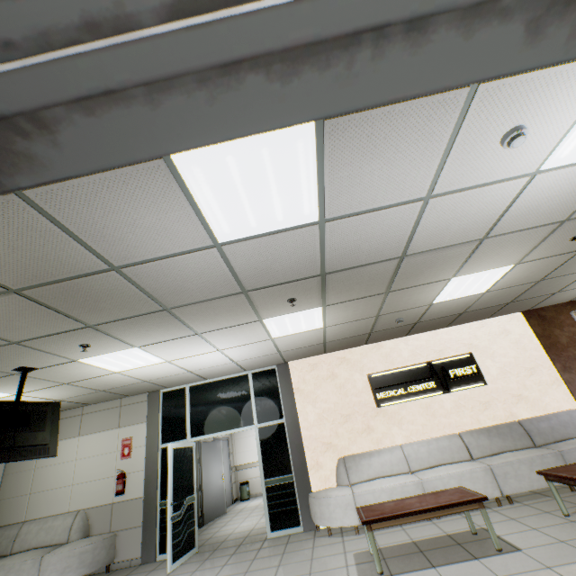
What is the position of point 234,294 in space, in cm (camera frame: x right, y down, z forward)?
(-67, 9, 363)

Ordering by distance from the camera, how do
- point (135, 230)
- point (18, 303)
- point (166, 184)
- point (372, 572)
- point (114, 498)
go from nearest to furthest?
point (166, 184) < point (135, 230) < point (18, 303) < point (372, 572) < point (114, 498)

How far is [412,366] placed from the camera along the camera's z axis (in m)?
6.67

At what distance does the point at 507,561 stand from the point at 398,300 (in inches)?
130

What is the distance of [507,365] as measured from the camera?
650 cm

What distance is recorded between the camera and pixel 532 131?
221 cm

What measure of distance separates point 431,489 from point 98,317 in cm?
586

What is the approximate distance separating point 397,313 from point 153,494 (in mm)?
6406

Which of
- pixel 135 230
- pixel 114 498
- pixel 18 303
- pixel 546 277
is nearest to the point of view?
pixel 135 230

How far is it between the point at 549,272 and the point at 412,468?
4365 mm

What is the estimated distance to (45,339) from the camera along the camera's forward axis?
3742 mm

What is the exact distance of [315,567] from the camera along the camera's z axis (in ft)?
13.0

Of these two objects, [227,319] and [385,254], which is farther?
[227,319]

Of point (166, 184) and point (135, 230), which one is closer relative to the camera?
point (166, 184)

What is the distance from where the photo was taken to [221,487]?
9070 millimetres

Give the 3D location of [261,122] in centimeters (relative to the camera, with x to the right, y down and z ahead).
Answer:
(-5, -31, 54)

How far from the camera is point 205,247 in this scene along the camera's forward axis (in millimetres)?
2732

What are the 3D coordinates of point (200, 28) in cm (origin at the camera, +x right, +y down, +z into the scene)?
(-12, -35, 39)

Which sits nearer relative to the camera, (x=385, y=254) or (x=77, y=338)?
(x=385, y=254)

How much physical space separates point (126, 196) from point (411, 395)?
6605 mm

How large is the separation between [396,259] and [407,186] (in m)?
1.25

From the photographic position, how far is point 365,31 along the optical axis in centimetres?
43

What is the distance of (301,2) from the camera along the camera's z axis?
389 mm
